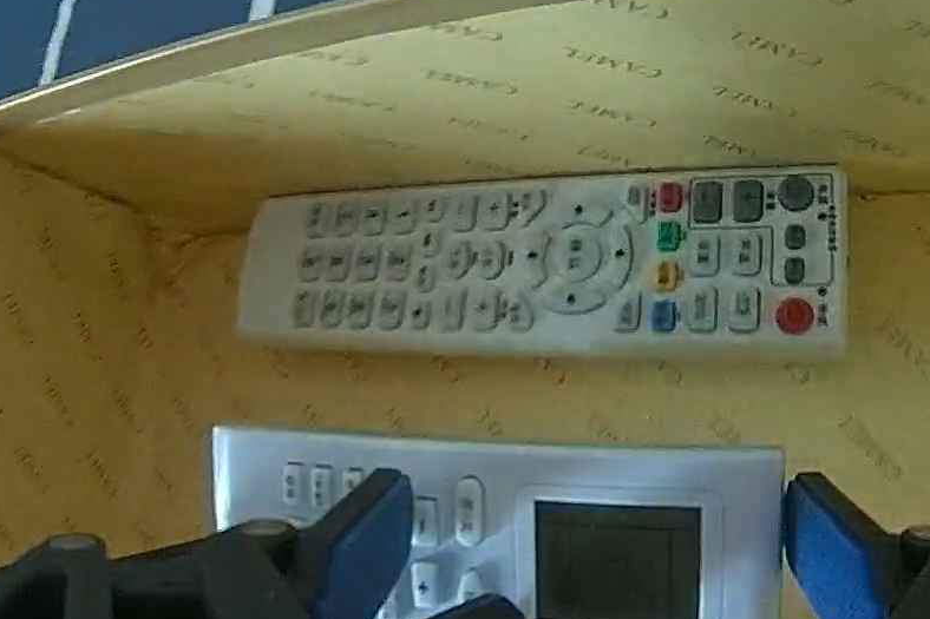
Q1. Do you know how wide the white remote seen at (545,268) is? Spell it out.
A1. Five centimetres.

Q2. Depth of the white remote seen at (545,268) from the viewer? Spell it out.
A2. Twenty-two centimetres.

